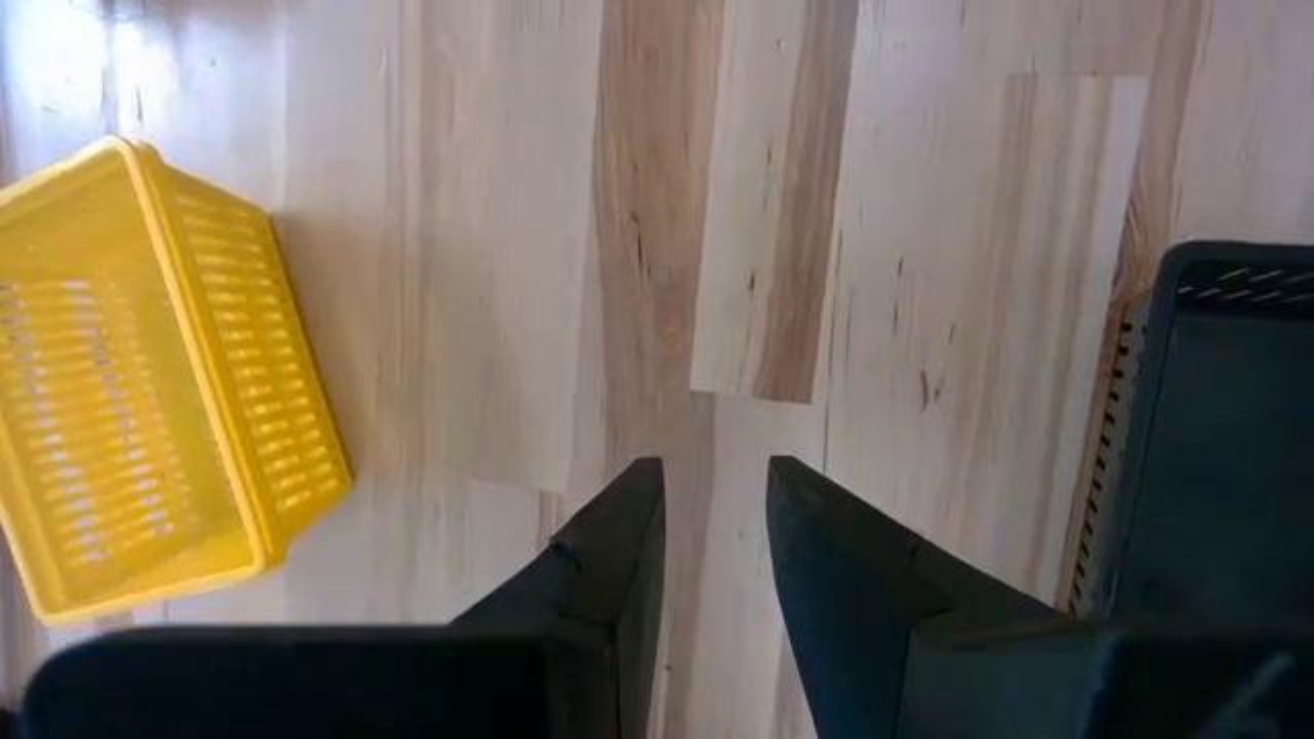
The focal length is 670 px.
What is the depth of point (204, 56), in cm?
27.5
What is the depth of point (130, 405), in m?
0.29
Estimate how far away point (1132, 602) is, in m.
0.22
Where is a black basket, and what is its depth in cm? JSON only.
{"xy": [1197, 536], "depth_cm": 20.9}
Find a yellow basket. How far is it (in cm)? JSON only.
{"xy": [171, 450], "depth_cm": 29.7}
